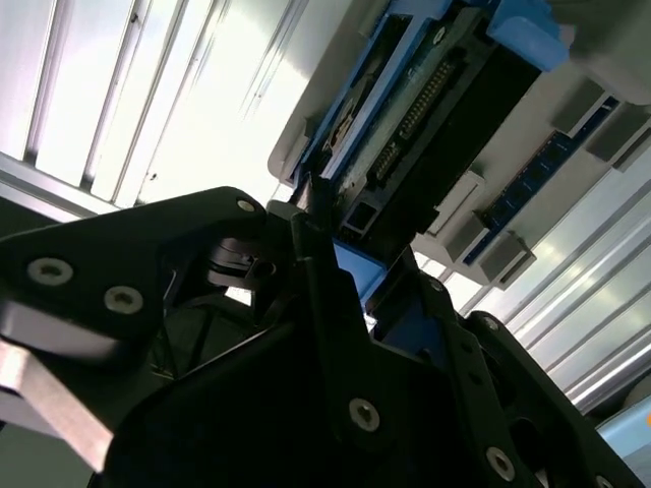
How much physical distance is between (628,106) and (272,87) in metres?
0.231

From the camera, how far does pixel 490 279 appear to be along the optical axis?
0.304 meters

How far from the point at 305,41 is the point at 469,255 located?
7.20 inches

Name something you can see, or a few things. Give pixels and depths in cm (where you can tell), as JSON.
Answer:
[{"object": "disk", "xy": [427, 102], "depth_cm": 11.2}, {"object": "holder", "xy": [306, 142]}]

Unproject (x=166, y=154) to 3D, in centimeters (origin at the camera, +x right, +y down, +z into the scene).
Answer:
(-11.2, -6.3, 28.6)

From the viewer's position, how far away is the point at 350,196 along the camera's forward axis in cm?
12.6

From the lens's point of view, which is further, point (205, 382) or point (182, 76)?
point (182, 76)

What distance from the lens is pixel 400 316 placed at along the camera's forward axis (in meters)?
0.123

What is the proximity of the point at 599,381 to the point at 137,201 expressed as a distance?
46.4 cm

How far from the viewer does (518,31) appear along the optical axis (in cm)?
9.3

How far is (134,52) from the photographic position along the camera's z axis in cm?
25.2

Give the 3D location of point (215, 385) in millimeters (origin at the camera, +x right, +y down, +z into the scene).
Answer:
(-18, 23, 65)

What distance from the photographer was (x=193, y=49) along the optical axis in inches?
9.86

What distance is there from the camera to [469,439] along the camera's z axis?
6.9 cm

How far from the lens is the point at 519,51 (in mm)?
96

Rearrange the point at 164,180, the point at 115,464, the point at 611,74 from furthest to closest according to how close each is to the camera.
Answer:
the point at 164,180, the point at 611,74, the point at 115,464

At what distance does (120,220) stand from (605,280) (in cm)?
38.3

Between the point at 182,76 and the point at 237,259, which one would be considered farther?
the point at 182,76
